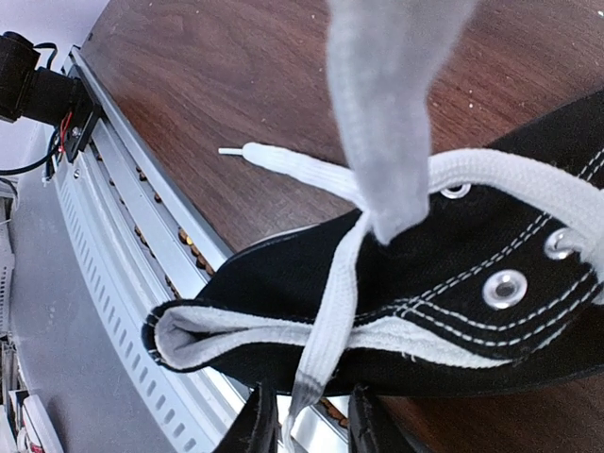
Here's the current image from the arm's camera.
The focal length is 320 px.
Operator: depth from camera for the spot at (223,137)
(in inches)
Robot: 7
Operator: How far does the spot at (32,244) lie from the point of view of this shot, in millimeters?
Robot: 334
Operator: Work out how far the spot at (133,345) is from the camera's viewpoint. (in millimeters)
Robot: 186
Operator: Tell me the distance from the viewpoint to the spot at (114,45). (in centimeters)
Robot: 29
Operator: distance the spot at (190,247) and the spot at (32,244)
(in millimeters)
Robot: 354
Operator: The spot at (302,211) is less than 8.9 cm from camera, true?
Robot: No.
